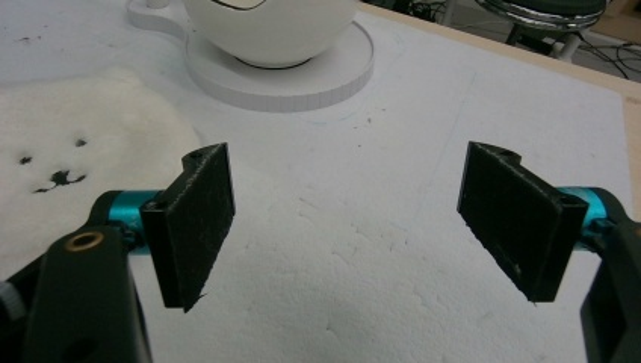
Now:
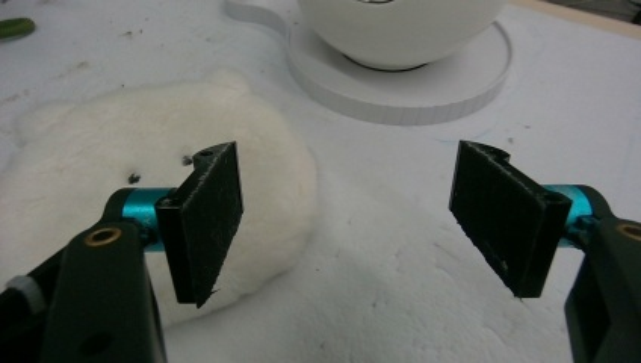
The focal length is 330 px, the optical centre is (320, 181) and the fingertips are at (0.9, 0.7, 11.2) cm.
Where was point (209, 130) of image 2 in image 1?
[102, 117]
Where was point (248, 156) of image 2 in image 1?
[137, 137]
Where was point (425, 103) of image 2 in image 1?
[301, 93]
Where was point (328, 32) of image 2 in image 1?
[216, 37]
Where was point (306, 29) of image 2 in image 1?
[201, 35]
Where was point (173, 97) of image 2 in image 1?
[65, 89]
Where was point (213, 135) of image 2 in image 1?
[106, 121]
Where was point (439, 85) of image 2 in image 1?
[314, 78]
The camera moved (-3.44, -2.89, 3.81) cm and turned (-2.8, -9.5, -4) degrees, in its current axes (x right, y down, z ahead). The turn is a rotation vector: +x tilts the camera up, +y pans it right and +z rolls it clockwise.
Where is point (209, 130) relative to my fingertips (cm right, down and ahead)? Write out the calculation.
Same point in image 1: (102, 117)
Lens distortion: small
Corrected for the turn = (102, 117) rotated by (2.8, 9.5, 4) degrees = (176, 94)
Parallax in y = 94 - 130 = -36 px
Pixels from centre = 94 - 181 = -87 px
Depth = (focal length · move down - pixels from centre · move ahead) / parallax = (330 · (-2.89) - (-87) · 3.81) / (-36) = (-953.7 - (-331.47)) / (-36) = -622.23 / (-36) = 17.3 cm
Right of the camera = (x - centre x) · depth / focal length = (209 - 320) · 17.3 / 330 = -5.8 cm
Down from the camera = (y - centre y) · depth / focal length = (130 - 181) · 17.3 / 330 = -2.7 cm
Offset = (right, down, depth) - fingertips = (-5.8, -2.7, 17.3) - (0.9, 0.7, 11.2) = (-6.7, -3.4, 6.1) cm
If I closed now, would that point be between the fingertips? no
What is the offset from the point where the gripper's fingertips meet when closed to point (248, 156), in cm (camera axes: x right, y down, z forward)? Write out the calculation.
Same point in image 1: (137, 137)
Lens distortion: small
Corrected for the turn = (137, 137) rotated by (2.8, 9.5, 4) degrees = (206, 114)
Parallax in x = 206 - 248 = -42 px
Pixels from centre = 206 - 320 = -114 px
Depth = (focal length · move right - pixels from centre · move ahead) / parallax = (330 · (-3.44) - (-114) · 3.81) / (-42) = (-1135.2 - (-434.34)) / (-42) = -700.86 / (-42) = 16.7 cm
Right of the camera = (x - centre x) · depth / focal length = (248 - 320) · 16.7 / 330 = -3.6 cm
Down from the camera = (y - centre y) · depth / focal length = (156 - 181) · 16.7 / 330 = -1.3 cm
Offset = (right, down, depth) - fingertips = (-3.6, -1.3, 16.7) - (0.9, 0.7, 11.2) = (-4.5, -2.0, 5.5) cm
If I closed now, would that point be between the fingertips? no
